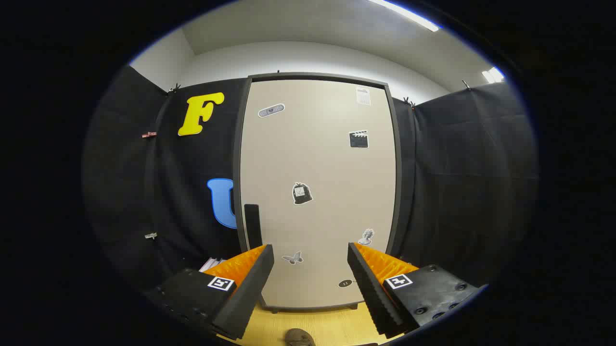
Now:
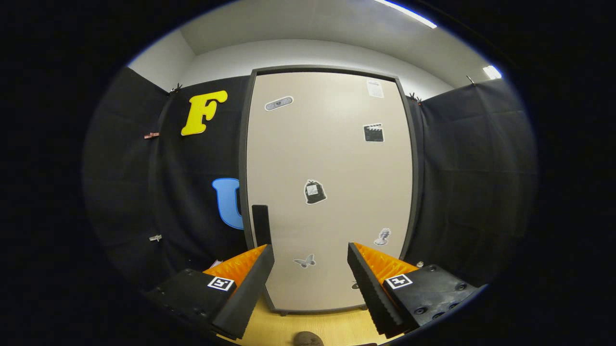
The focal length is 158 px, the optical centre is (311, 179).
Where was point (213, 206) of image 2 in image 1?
[207, 206]
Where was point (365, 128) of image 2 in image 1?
[351, 134]
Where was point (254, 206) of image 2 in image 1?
[246, 206]
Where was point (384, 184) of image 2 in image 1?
[368, 187]
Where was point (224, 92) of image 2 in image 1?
[221, 94]
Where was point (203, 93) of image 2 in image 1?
[201, 95]
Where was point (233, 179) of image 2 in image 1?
[227, 180]
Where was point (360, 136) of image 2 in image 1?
[345, 142]
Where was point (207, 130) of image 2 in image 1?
[203, 131]
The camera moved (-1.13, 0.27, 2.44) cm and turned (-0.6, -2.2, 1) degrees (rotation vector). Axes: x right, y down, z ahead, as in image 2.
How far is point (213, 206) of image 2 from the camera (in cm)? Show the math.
In image 1: (207, 206)
Lens distortion: too large to triangulate
Depth ≈ 70.1 cm
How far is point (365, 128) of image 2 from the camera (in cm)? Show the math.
In image 1: (351, 134)
Lens distortion: too large to triangulate
Depth ≈ 27.2 cm
